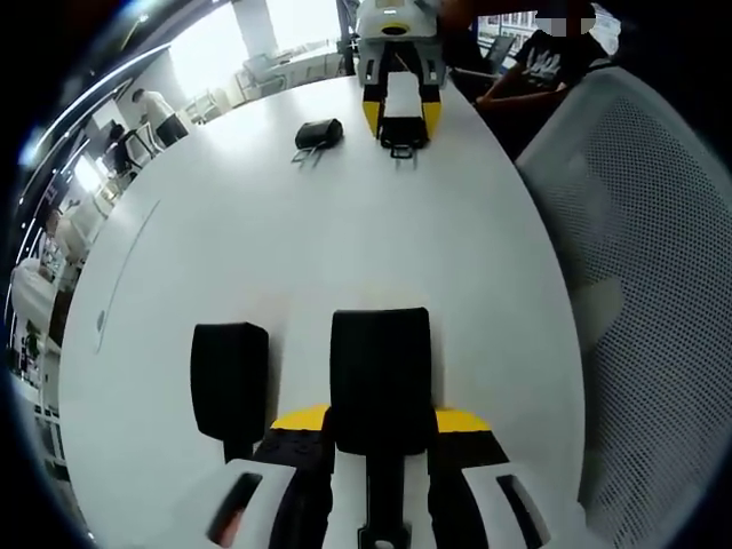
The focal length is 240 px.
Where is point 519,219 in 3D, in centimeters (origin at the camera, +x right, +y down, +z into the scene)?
(12.5, -6.5, 18.2)

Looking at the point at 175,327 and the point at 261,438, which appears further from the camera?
the point at 175,327

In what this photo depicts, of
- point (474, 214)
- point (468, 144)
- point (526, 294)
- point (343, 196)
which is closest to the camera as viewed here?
point (526, 294)

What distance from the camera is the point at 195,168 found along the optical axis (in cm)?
30.9

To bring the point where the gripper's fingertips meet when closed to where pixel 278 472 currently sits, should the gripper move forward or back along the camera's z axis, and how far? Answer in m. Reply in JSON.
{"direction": "back", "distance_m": 0.063}

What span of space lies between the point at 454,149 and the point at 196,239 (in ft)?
1.024

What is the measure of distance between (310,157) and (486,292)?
9.57 inches

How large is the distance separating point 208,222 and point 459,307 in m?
0.275

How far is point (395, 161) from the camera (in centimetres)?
22.8

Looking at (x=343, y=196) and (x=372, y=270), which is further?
(x=343, y=196)

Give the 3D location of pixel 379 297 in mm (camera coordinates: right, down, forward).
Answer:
(0, 4, 162)

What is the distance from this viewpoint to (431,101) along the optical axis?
0.201m

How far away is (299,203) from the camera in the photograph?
21.3 centimetres

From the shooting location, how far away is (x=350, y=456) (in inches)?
4.66

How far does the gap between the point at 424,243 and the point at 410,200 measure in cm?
4.8

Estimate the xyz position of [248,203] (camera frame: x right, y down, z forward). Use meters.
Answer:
(-0.142, -0.098, 0.225)

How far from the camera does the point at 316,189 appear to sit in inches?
8.63

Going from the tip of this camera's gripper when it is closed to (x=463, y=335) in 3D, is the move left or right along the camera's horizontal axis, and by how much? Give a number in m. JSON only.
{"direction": "right", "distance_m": 0.050}

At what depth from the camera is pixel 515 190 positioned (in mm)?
199

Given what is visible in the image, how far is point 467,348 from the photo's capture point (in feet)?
0.464

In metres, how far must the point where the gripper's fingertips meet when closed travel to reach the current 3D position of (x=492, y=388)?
0.067

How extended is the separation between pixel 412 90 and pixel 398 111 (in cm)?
12.7

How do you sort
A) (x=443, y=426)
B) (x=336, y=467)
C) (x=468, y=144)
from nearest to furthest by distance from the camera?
(x=443, y=426) → (x=336, y=467) → (x=468, y=144)

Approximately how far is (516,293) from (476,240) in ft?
0.168

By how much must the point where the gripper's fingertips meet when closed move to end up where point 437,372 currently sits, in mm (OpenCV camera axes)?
(32, -11, 22)

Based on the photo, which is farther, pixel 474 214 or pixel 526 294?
pixel 474 214

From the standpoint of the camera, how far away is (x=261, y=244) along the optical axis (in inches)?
7.67
